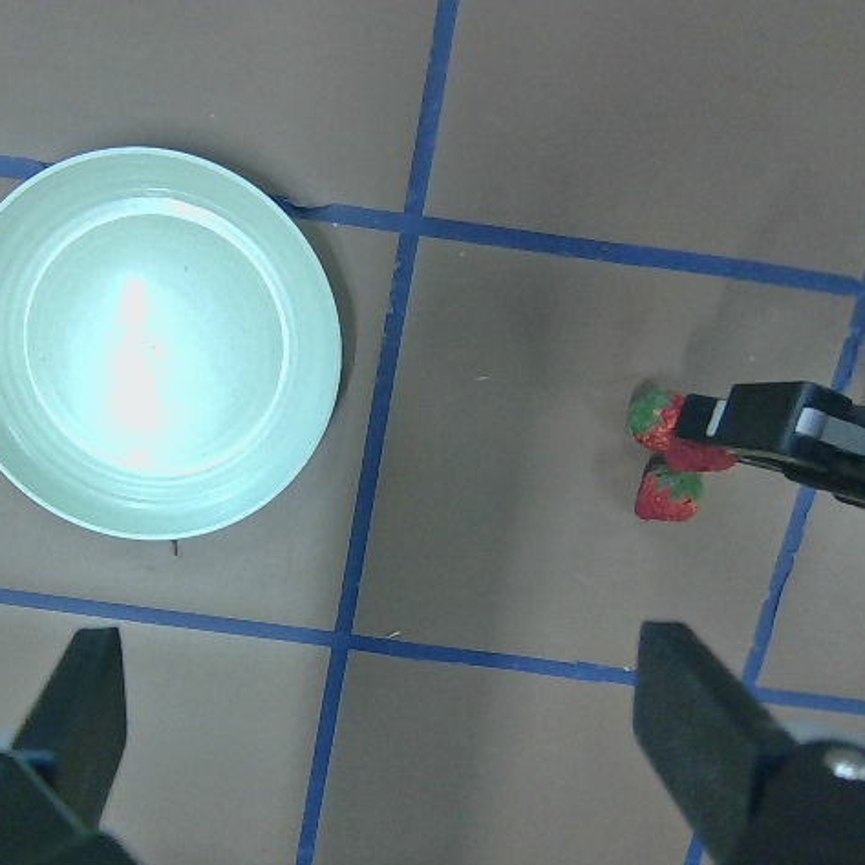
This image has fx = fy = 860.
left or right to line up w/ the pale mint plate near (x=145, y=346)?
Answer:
Left.
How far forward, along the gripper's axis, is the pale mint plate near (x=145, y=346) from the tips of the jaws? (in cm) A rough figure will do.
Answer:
About 29 cm.
